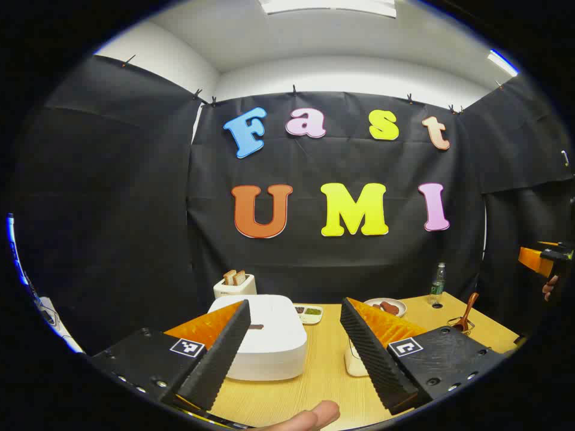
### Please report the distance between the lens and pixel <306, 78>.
roughly 99 cm

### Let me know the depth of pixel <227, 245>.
roughly 94 cm

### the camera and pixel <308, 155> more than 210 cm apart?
nope

